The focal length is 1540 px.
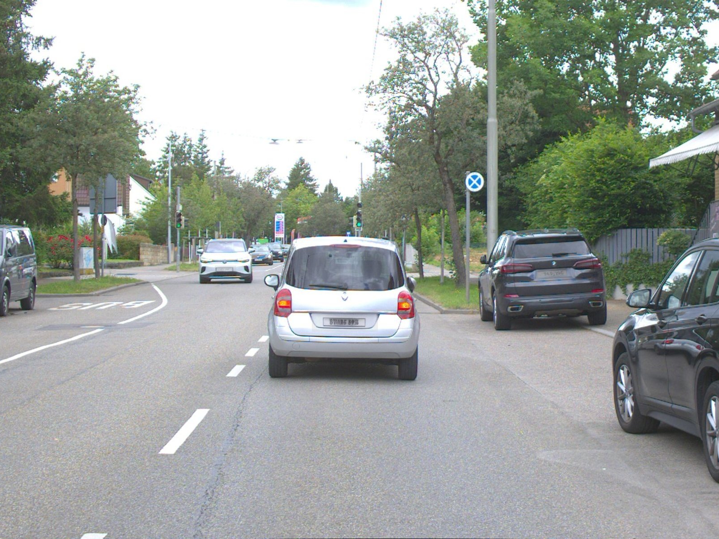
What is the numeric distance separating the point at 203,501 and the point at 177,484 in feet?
1.91

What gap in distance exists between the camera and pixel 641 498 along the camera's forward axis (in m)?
9.22

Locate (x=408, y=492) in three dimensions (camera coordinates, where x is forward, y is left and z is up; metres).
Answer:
(9.43, -0.30, -1.35)

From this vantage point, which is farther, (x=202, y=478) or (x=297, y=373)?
(x=297, y=373)

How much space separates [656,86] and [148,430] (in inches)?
1391

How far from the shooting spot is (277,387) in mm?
15621

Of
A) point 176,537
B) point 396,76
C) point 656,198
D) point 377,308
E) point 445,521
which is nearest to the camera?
point 176,537

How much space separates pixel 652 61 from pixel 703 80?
1.65 m

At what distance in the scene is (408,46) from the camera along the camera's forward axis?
42.3 meters

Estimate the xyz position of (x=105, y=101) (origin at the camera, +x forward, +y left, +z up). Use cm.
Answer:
(4880, 803, 527)

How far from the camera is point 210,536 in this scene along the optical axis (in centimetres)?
793

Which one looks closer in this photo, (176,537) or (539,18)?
(176,537)

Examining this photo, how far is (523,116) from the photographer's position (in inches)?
1662

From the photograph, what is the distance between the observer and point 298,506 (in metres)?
8.83

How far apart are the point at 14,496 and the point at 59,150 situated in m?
40.9

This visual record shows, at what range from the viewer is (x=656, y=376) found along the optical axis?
1177cm

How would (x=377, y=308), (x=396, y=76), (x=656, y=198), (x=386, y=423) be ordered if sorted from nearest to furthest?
(x=386, y=423) → (x=377, y=308) → (x=656, y=198) → (x=396, y=76)

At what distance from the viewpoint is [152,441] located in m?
11.4

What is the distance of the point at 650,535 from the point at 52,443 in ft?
16.6

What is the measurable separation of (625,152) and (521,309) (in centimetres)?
1122

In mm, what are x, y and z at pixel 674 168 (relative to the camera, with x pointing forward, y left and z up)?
(36501, -7502, 2392)

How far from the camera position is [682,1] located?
46226mm
